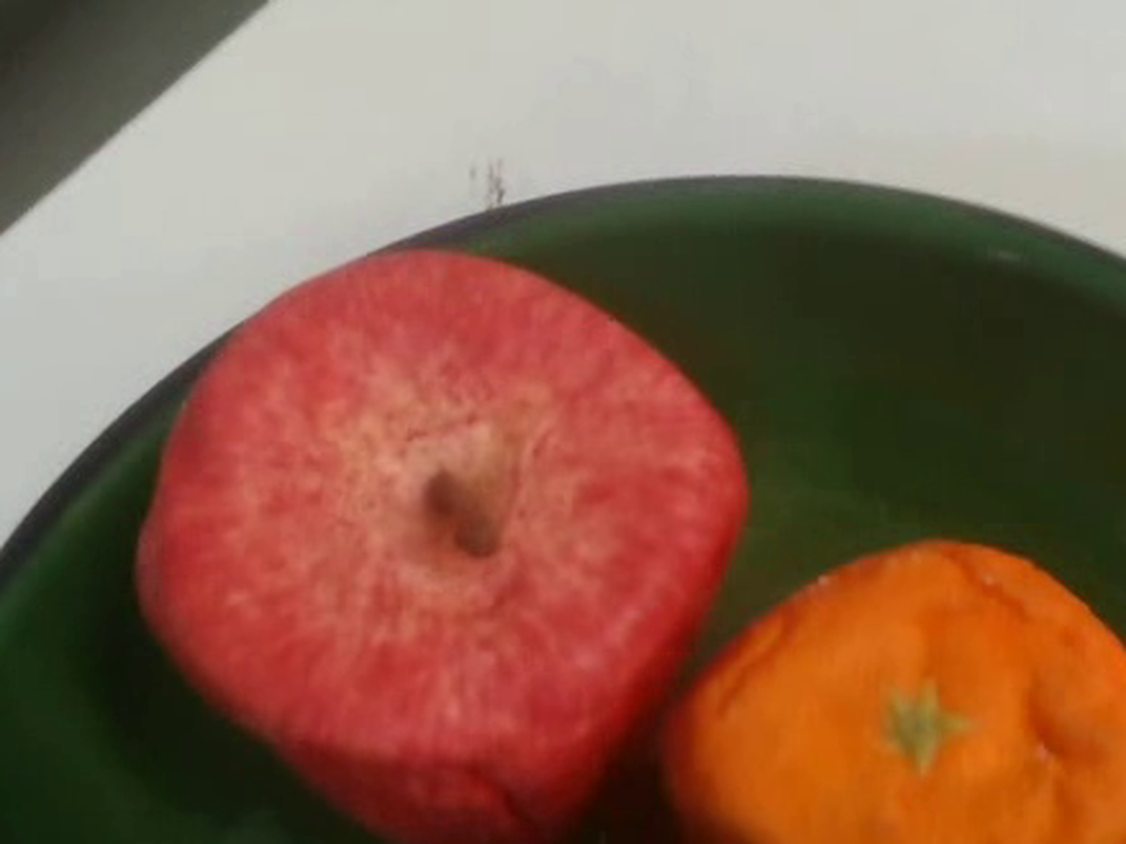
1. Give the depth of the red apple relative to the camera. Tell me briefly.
Roughly 17.8 centimeters.
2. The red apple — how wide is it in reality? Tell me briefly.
I'd put it at 6.6 centimeters.
